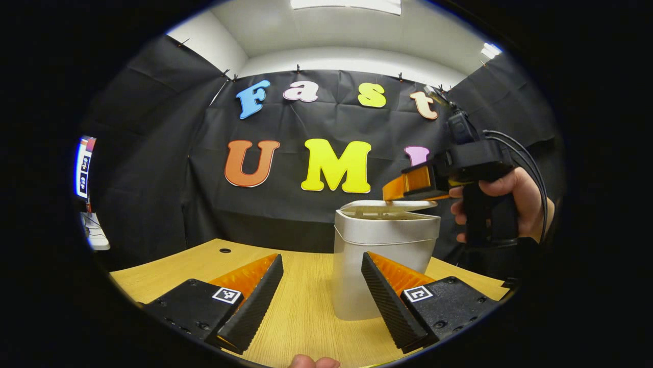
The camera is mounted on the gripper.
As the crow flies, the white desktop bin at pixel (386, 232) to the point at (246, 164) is 739 mm.
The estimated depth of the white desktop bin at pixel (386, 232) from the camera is 218 mm.
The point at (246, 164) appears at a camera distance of 740 mm.
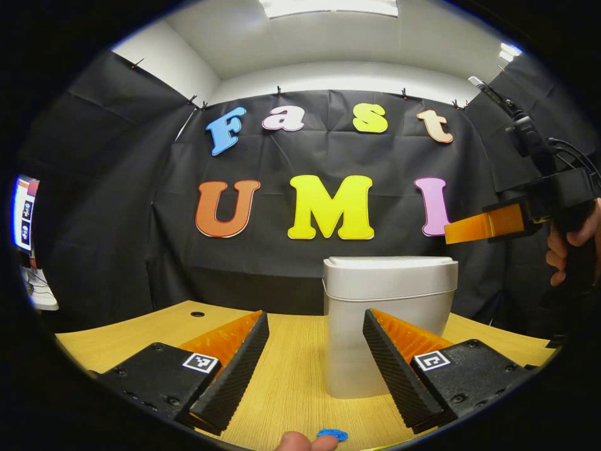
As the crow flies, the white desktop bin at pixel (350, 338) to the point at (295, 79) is 1493 mm.
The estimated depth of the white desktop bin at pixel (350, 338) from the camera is 196 mm.
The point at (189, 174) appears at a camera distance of 813 mm.
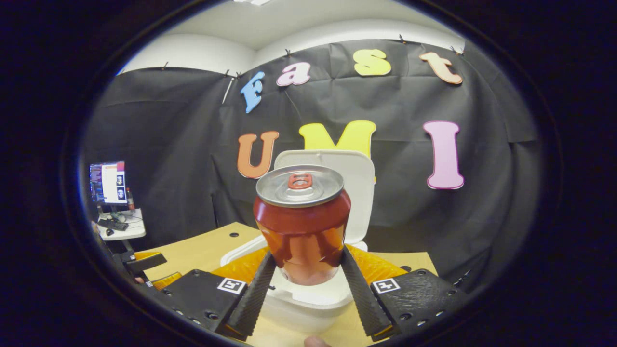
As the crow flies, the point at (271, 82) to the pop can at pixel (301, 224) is 1094 mm.
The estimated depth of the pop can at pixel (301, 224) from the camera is 74 mm.
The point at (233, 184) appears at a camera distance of 941 mm.
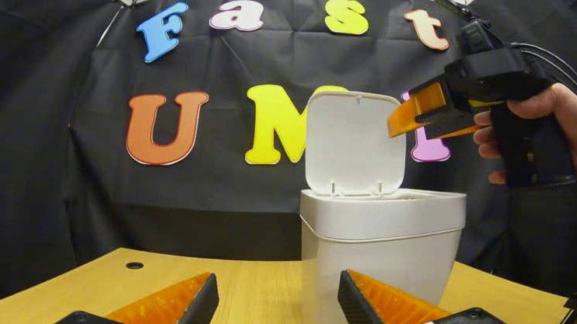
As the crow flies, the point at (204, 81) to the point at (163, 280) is 692 mm.
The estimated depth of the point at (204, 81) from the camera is 762 mm.
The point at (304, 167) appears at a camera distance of 723 mm.
